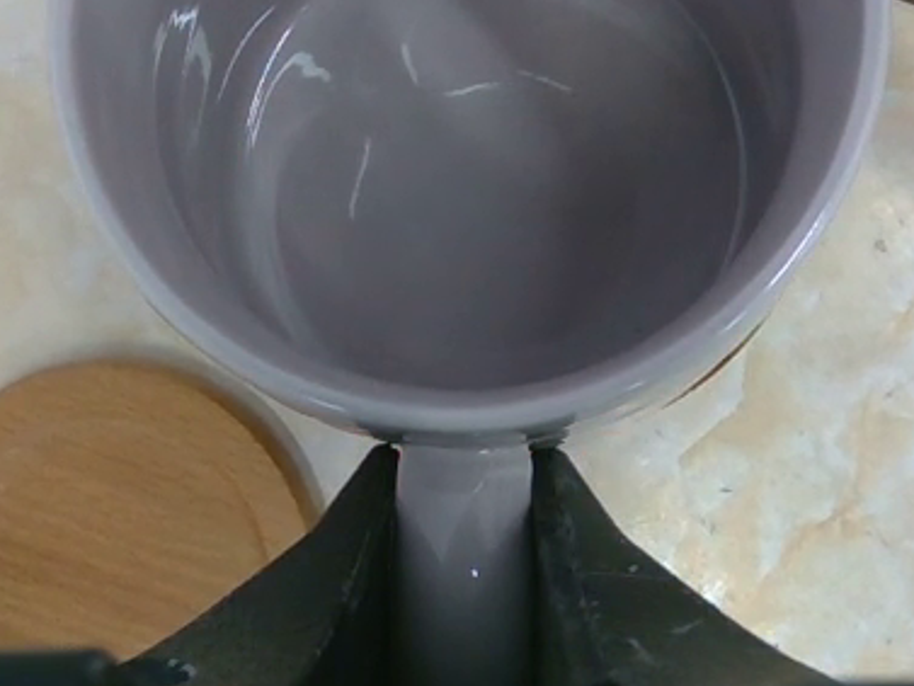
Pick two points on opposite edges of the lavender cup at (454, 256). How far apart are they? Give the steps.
True span: about 7.4 cm
Edge pixels: (127, 256), (803, 256)
Span in pixels = 803 - 127 = 676 px
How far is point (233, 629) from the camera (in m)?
0.084
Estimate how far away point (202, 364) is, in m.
0.219
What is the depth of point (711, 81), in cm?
15.5
